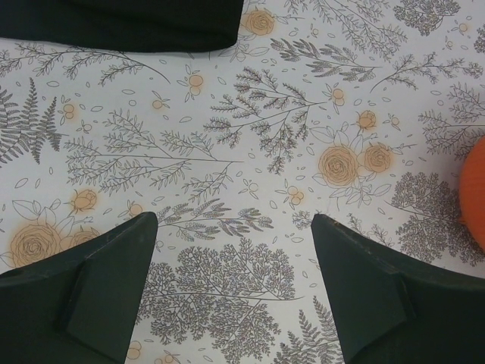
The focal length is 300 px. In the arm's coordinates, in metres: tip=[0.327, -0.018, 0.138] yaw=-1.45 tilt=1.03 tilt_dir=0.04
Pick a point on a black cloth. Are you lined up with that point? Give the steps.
Black cloth: at (125, 26)
Where the gripper would land if it went straight down: (218, 224)
Gap right in the image ≈ -0.088 m
Gap up in the image ≈ 0.176 m
Image right, in the arm's axes = (cos(yaw), sin(yaw)) = (cos(-1.45), sin(-1.45)) = (0.121, -0.993)
Image up, in the arm's axes = (-sin(yaw), cos(yaw)) = (0.993, 0.121)
Move = gap right × image right + gap up × image up = -0.088 × (0.121, -0.993) + 0.176 × (0.993, 0.121) = (0.164, 0.109) m
Goal = tip + move = (0.327, -0.018) + (0.164, 0.109) = (0.491, 0.091) m
Length of the move = √(0.164² + 0.109²) = 0.197 m
Lined up (within 0.02 m)? 0.197 ≥ 0.02, so no
